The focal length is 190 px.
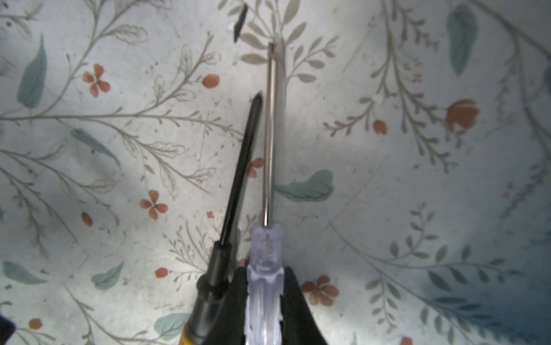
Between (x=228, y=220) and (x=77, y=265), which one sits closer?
(x=228, y=220)

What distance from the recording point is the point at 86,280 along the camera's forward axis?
11.3cm

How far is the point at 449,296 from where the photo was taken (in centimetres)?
8.8

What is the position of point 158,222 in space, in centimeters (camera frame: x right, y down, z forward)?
(-5.6, 2.7, 10.1)

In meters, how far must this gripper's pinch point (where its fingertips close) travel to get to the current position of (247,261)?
0.01

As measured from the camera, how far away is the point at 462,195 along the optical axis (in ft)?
0.27

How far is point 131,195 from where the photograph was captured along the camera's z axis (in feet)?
0.33

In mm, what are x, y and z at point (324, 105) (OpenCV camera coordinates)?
(25, -25, 82)

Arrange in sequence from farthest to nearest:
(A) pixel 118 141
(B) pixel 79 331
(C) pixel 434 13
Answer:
(B) pixel 79 331 > (A) pixel 118 141 > (C) pixel 434 13

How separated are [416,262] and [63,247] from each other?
188 millimetres

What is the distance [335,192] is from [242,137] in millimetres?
48

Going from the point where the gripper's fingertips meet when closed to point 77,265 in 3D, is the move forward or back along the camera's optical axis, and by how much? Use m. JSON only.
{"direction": "forward", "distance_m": 0.018}

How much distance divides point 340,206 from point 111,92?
12.0cm

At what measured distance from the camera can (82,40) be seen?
9.2 cm

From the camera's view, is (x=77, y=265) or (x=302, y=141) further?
(x=77, y=265)

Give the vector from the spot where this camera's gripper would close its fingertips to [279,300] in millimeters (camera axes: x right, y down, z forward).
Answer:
(8, 10, 0)

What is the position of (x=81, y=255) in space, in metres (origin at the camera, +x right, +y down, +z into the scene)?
(-0.106, 0.047, 0.111)

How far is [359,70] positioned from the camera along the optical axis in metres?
0.08

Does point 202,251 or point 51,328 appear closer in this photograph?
point 202,251

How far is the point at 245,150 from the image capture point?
86 mm

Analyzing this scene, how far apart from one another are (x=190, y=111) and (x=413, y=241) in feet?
0.38

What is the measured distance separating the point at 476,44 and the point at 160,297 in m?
0.18

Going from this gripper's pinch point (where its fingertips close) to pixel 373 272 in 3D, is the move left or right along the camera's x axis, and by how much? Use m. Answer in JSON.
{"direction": "right", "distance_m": 0.052}

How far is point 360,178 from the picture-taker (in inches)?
3.35

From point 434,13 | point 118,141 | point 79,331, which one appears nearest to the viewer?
point 434,13

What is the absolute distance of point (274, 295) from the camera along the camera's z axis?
0.10 meters

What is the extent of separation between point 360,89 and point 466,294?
0.323 ft
